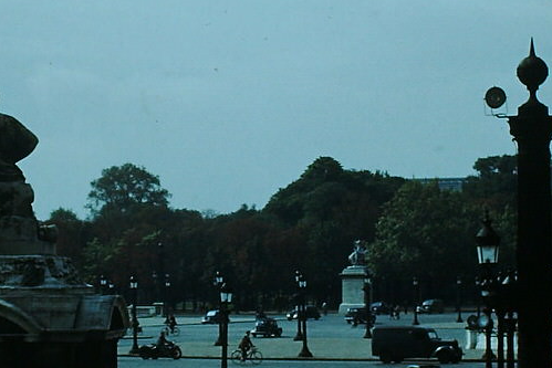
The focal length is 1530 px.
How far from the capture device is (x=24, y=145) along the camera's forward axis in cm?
2265

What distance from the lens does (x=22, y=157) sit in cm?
2269

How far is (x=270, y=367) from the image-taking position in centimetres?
6425

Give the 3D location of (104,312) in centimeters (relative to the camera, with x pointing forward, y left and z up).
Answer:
(2133, 239, -179)

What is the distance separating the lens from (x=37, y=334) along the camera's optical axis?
68.0 ft

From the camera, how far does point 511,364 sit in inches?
1059

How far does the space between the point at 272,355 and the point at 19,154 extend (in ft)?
168

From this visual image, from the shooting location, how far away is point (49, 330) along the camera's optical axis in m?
20.8

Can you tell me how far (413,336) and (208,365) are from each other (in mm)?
8854

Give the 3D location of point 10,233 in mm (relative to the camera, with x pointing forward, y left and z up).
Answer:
(21743, 3789, -716)

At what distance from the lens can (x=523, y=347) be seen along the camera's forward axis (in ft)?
45.6

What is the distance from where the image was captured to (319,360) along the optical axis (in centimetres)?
6800

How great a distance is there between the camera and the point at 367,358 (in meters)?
69.2

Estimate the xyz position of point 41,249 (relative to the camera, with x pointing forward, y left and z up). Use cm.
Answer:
(2222, 341, -95)

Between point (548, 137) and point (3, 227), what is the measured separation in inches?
389
